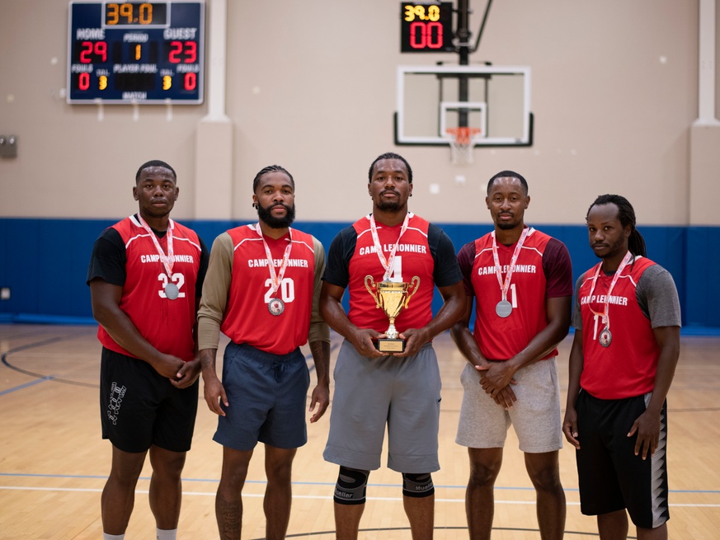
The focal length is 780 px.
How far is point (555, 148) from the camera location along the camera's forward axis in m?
13.1

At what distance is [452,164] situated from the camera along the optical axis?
43.3 feet

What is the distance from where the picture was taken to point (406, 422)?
10.6 ft

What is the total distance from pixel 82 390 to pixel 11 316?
703 centimetres

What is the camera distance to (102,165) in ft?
45.0

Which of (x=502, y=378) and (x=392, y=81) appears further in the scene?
(x=392, y=81)

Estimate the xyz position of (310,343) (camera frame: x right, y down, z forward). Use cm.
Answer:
(-22, 33, 352)

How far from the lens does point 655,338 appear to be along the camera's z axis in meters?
3.03

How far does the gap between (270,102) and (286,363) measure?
35.2 ft

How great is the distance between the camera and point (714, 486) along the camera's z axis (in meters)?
4.77

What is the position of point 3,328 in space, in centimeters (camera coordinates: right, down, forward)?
(-592, 97, 1295)

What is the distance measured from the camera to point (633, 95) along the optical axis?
42.8 feet

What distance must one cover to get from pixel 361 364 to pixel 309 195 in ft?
34.1

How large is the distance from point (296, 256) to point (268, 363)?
484 mm

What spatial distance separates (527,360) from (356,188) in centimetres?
1029

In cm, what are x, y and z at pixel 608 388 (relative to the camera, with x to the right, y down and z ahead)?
(98, 47, 306)

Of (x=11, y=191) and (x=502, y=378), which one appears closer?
(x=502, y=378)

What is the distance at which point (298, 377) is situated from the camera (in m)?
3.37

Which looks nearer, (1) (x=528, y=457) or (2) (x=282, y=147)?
(1) (x=528, y=457)

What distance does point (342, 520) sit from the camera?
10.5 feet

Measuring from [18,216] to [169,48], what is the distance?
4019 mm
